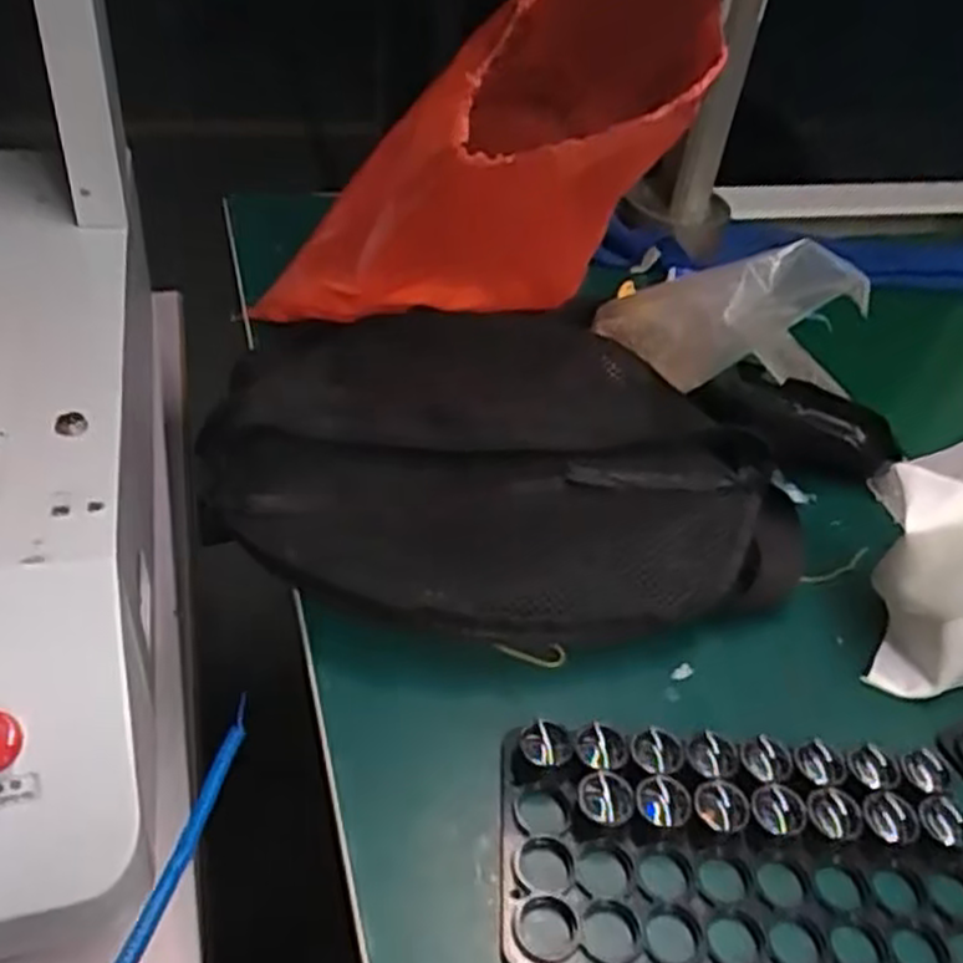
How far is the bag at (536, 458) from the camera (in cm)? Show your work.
Edge pixels: (206, 500), (779, 488)
Real size ≈ 31.6 cm
Apparent size = √((779 − 206)² + (500 − 488)²) = 573 px
Focal length ≈ 930 px
Distance = focal length × real size ÷ apparent size = 930 × 31.6 ÷ 573 = 51.3 cm
